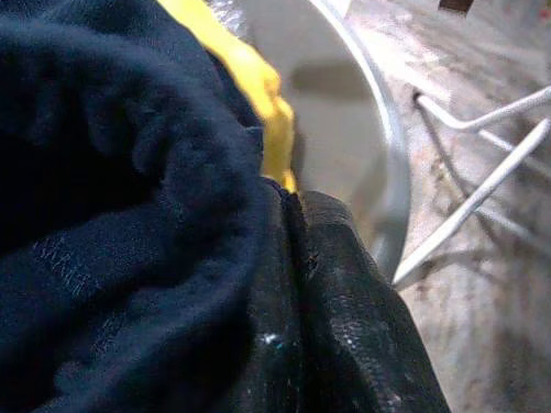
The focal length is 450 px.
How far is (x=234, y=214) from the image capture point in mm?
65

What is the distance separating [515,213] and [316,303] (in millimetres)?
1106

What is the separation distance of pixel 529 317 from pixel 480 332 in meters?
0.129

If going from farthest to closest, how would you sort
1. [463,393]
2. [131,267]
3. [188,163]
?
1. [463,393]
2. [131,267]
3. [188,163]

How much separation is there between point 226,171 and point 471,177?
1078mm

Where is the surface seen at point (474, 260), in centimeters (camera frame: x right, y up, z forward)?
(40.5, -11.0, 93.9)

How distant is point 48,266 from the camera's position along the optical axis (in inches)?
3.84

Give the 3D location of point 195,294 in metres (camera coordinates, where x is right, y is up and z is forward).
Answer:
(-0.011, -0.012, 0.061)

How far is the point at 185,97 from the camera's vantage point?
6.5cm

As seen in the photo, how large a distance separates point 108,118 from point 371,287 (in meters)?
0.048

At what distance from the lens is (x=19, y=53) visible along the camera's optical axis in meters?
0.063

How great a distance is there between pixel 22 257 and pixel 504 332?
0.966 metres

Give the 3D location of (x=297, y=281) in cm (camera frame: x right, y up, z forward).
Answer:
(0.3, -1.1, 6.8)

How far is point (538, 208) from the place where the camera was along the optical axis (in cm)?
106.2

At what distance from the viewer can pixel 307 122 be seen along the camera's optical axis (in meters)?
0.265

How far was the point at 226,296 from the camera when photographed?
0.198 feet

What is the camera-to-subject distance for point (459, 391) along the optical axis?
0.813 metres

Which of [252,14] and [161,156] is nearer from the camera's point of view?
[161,156]

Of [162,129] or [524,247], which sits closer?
[162,129]

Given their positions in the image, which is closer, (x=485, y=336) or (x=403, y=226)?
(x=403, y=226)

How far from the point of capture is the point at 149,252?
0.275 ft

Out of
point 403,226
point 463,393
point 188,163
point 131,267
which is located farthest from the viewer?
point 463,393
